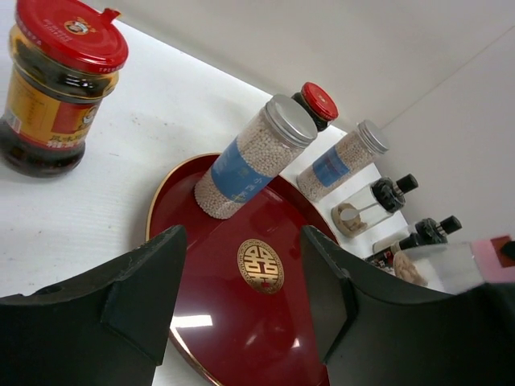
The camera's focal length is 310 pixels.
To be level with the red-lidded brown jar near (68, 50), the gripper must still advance 106 mm.
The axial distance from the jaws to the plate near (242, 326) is 18 mm.
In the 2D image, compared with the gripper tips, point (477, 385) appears lower.
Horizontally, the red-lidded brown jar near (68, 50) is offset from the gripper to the left.
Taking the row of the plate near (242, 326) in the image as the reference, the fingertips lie above it.
